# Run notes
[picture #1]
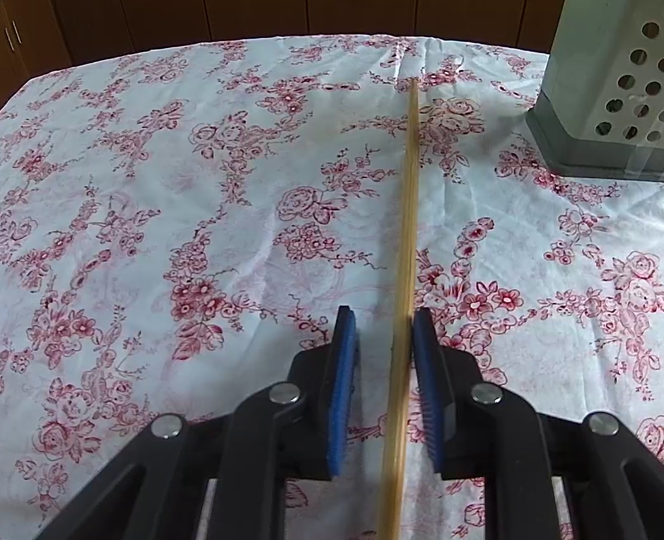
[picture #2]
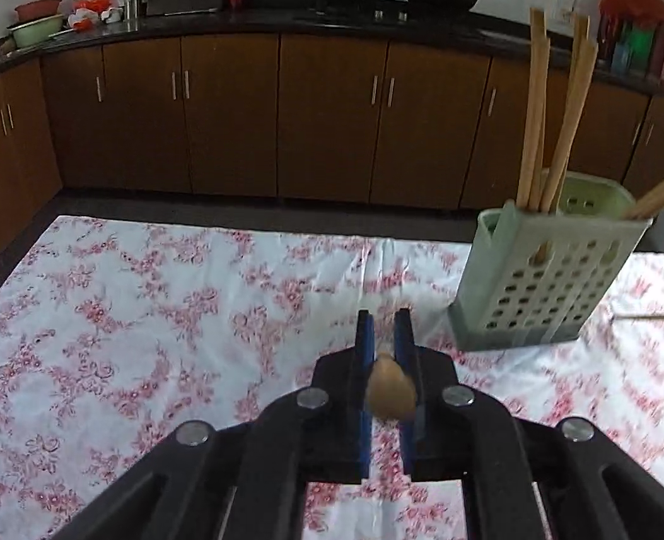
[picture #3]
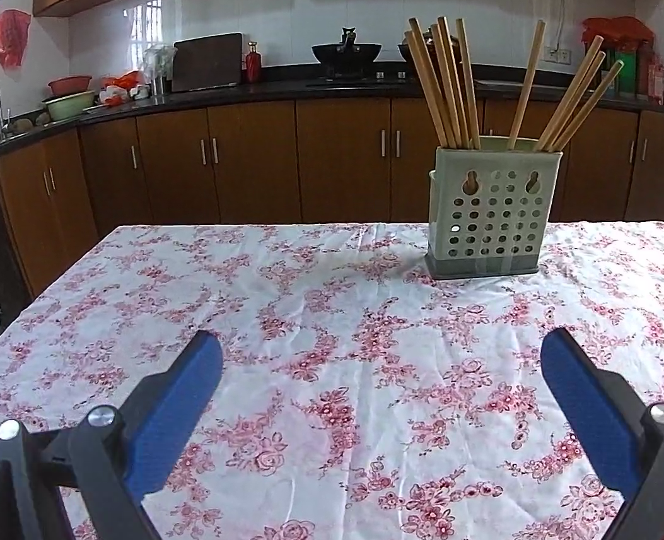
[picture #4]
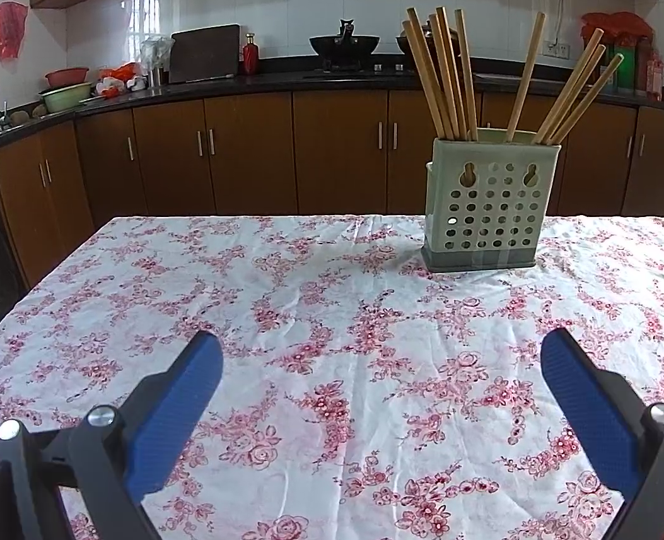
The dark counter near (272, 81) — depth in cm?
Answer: 140.9 centimeters, roughly.
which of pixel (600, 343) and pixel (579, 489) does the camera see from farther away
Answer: Farther: pixel (600, 343)
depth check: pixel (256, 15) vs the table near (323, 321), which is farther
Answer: Looks like pixel (256, 15).
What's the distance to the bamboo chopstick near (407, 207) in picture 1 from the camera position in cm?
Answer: Roughly 16.0 centimeters.
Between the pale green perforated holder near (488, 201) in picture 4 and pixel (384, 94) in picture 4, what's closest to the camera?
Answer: The pale green perforated holder near (488, 201) in picture 4 is nearer the lens.
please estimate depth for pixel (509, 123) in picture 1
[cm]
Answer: Around 19.0 centimeters.
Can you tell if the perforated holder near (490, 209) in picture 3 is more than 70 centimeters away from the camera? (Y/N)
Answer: N
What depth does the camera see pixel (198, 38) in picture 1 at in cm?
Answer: Its depth is about 121.1 centimeters.
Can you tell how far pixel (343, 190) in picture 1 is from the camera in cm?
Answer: 16.8 centimeters or so.
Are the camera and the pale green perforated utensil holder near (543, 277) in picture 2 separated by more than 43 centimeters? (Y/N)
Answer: N
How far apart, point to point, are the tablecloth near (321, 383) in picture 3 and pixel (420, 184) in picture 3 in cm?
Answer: About 136.7 centimeters.
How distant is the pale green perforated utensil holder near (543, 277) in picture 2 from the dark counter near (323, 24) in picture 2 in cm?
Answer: 122.1 centimeters or so.
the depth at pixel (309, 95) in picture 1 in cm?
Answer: Somewhere near 21.3 centimeters.
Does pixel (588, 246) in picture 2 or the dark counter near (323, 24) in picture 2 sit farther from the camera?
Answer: Farther: the dark counter near (323, 24) in picture 2
